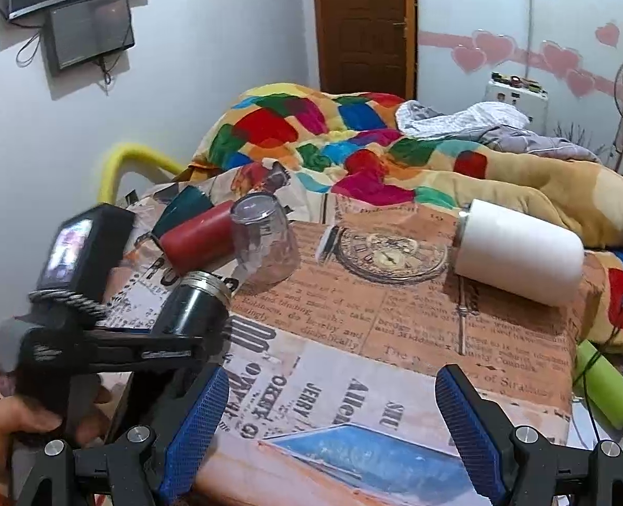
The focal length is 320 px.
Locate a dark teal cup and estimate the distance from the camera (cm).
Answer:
(183,209), 41.1 cm

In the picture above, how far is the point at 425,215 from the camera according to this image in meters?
0.536

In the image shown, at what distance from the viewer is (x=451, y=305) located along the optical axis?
0.997 ft

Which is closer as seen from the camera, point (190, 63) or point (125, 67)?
point (125, 67)

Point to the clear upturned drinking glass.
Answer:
(264, 242)

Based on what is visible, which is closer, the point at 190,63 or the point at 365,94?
the point at 365,94

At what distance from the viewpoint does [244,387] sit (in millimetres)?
266

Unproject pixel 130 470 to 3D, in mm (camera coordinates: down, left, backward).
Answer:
(54, 48, -59)

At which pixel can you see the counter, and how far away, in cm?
[391,338], 28.5 cm

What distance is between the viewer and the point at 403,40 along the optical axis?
2157 millimetres

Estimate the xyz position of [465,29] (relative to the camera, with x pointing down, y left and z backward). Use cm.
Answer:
(-142.8, -91.5, -146.9)

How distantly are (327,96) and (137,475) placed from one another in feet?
3.827

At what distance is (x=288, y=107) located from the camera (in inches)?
34.80

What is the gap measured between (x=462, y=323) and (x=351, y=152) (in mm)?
627

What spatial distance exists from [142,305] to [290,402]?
239mm

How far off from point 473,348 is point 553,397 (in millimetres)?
95

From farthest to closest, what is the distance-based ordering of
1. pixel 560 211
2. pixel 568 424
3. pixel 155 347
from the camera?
pixel 560 211 → pixel 568 424 → pixel 155 347

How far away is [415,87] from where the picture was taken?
186.3 centimetres

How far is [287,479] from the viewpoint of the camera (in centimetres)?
20.0

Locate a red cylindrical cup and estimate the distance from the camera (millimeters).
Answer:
[199,240], 376 millimeters

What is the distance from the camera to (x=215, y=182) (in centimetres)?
77.1
